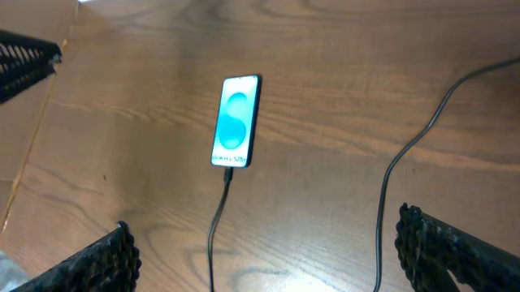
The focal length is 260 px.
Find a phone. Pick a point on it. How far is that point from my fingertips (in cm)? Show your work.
Where the fingertips would meet: pixel (257, 241), depth ≈ 9.5 cm
Phone: pixel (233, 139), depth ≈ 43.9 cm
Forward = object depth − fingertip depth = 43.9 − 9.5 = 34.4 cm
Right of the fingertips ≈ -4.0 cm
Down from the fingertips ≈ -4.4 cm
Distance = √(forward² + right² + down²) = √(34.4² + (-4.0)² + (-4.4)²) = 34.9 cm
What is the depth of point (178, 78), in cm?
54.8
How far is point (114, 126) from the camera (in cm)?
61.9
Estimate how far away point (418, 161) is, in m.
0.315
